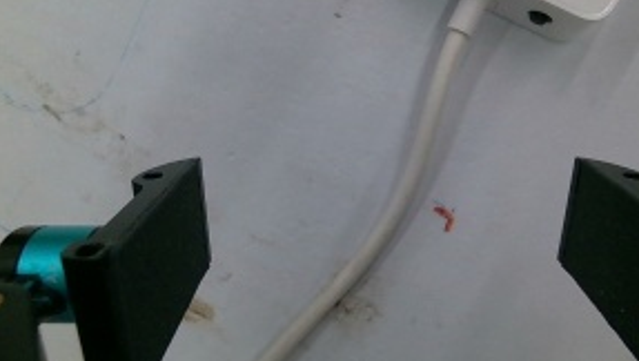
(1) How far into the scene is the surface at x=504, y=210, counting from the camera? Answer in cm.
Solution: It's 19.4 cm away.
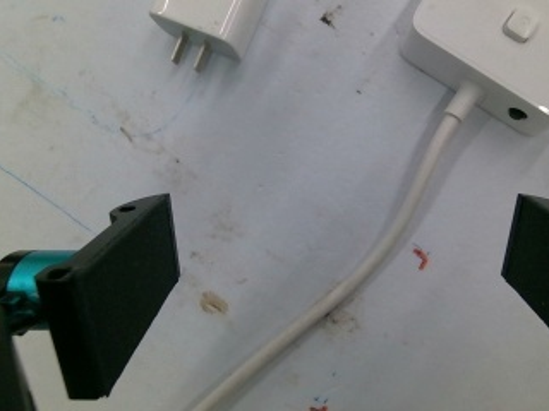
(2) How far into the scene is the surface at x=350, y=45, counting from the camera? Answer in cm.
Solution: It's 19.6 cm away.
